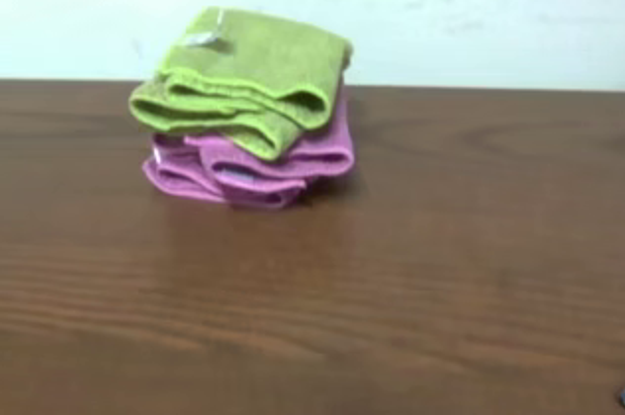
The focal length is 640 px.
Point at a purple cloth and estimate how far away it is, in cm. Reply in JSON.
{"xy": [200, 168], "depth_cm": 42.8}
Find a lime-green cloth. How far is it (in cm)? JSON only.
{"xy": [246, 85], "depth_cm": 39.2}
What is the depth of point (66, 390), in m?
0.318
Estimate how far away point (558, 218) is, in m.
0.413
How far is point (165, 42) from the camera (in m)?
0.631
